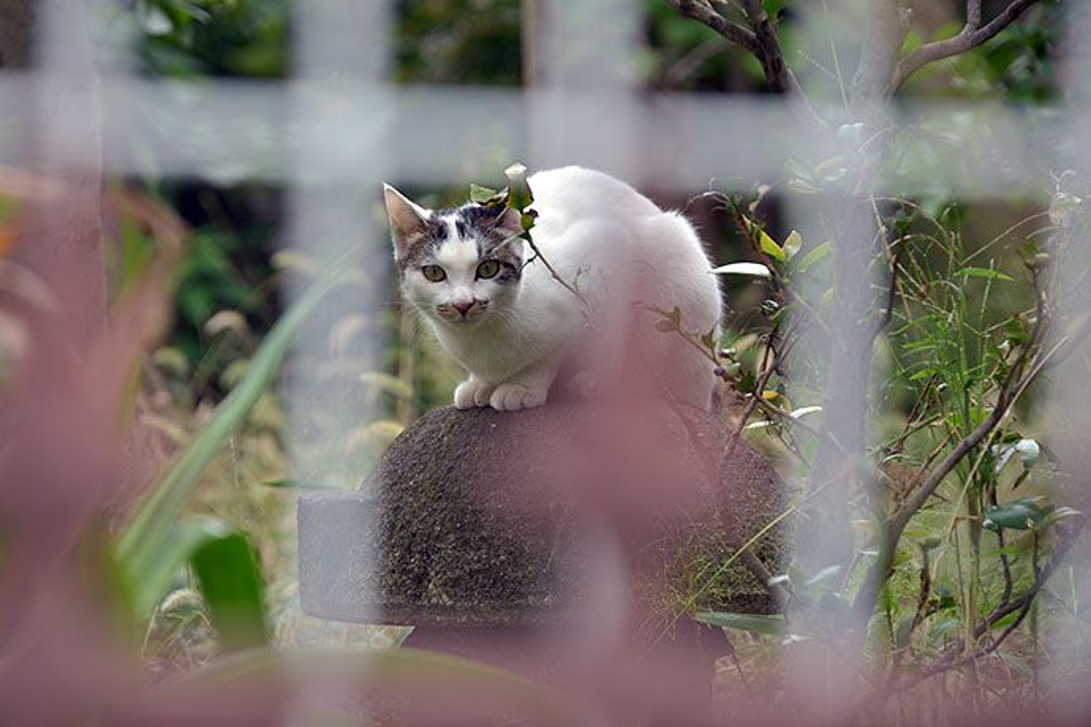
Operator: I'd like the distance from the camera to the cat seen at x=539, y=308.
Robot: 1.46 m or so.
Operator: The green leaf seen at x=233, y=590 or the mossy stone: which one is nearer the camera?
Robot: The green leaf is closer.
Operator: Less than 0.7 m between the lens and the green blade of grass seen at x=209, y=443? True or false?
Robot: false
Operator: Range to the spot at x=558, y=625?
Robot: Estimated at 1.24 m.
Operator: I'm trying to figure out if the spot at x=313, y=38 or the spot at x=530, y=546 is closer to the camera. Which?
Robot: I'd say the spot at x=313, y=38.
Operator: From the camera, how far is the spot at x=149, y=13?
Robot: 1.62 m or so.
Operator: Find the real distance, not the image one, between the green leaf seen at x=233, y=590 and the spot at x=530, y=546.
Robot: ~0.40 m
